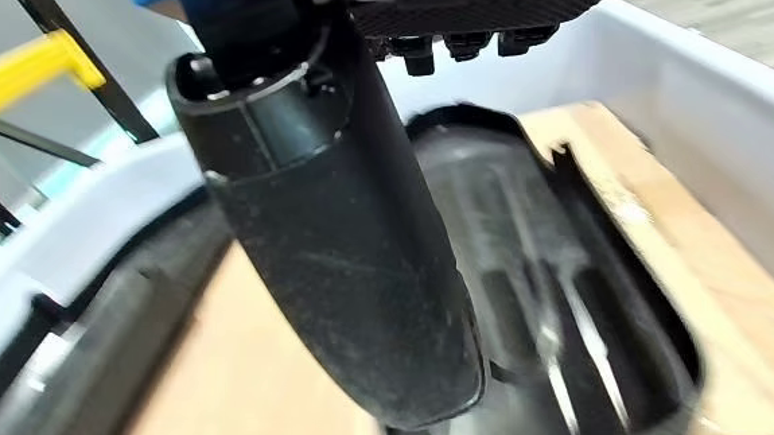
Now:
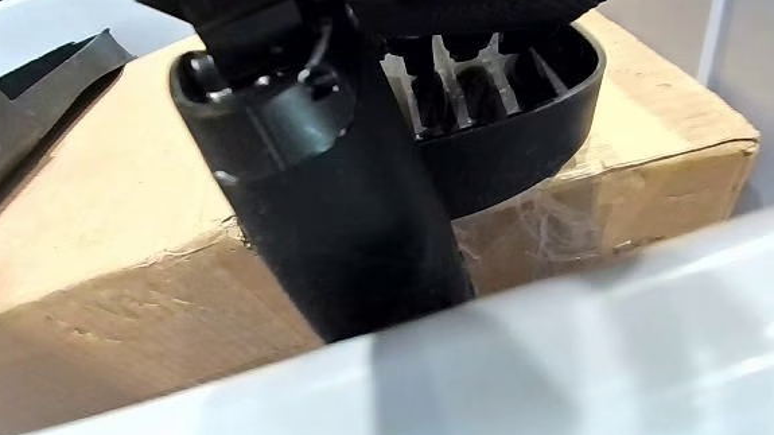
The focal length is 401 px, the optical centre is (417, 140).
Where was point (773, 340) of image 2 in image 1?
out of view
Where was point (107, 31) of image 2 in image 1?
hidden
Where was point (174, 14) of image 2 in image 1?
on the gripper
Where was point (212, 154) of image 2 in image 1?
on the gripper
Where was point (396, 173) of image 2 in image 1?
on the gripper
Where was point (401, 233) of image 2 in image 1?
on the gripper
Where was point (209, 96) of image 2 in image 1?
on the gripper
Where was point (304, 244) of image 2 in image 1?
on the gripper
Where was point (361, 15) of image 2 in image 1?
on the gripper
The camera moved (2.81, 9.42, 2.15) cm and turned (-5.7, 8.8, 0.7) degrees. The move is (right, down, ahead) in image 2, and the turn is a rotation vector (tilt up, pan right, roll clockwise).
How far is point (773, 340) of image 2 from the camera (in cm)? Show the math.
Match in image 1: out of view, so can't triangulate
Estimated depth ≈ 6.2 cm
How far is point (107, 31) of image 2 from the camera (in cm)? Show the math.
Match in image 1: hidden, so can't triangulate
Estimated depth ≈ 35.8 cm
